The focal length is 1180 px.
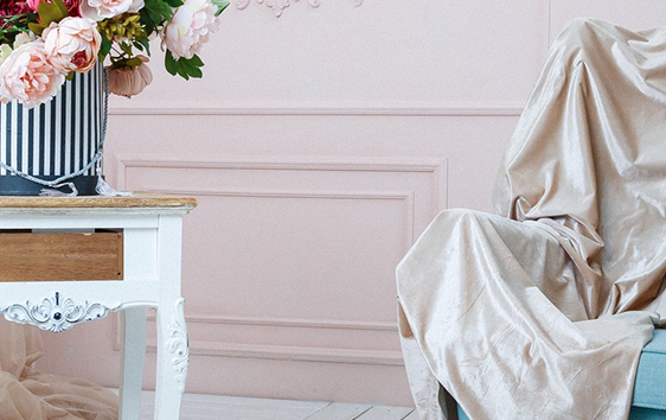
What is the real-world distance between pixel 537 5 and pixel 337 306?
107 cm

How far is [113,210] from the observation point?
5.86ft

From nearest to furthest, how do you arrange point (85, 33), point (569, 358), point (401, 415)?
point (85, 33) → point (569, 358) → point (401, 415)

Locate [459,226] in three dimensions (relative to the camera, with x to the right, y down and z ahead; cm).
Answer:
(23, 3, 222)

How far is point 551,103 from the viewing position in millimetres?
2574

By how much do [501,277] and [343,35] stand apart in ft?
5.26

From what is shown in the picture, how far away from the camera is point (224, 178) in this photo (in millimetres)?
3677

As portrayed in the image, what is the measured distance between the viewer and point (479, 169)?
3.49 meters

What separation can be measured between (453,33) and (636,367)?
5.61ft

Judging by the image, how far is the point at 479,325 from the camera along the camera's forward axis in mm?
2119

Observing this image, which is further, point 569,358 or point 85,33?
point 569,358

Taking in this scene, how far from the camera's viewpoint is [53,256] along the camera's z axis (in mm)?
1770

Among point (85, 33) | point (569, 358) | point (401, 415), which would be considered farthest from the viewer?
point (401, 415)

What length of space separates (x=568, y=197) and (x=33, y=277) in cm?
121

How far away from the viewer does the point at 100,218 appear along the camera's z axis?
5.85ft

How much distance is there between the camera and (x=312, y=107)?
11.8 ft

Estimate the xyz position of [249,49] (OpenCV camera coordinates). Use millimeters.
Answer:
(-262, -501, 3659)

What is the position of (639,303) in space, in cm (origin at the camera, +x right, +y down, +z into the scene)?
(61, 18, 239)

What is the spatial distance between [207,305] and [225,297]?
2.5 inches

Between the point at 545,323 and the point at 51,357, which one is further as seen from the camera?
the point at 51,357

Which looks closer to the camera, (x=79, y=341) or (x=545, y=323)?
(x=545, y=323)

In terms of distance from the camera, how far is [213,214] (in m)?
3.68

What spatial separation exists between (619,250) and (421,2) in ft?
4.30
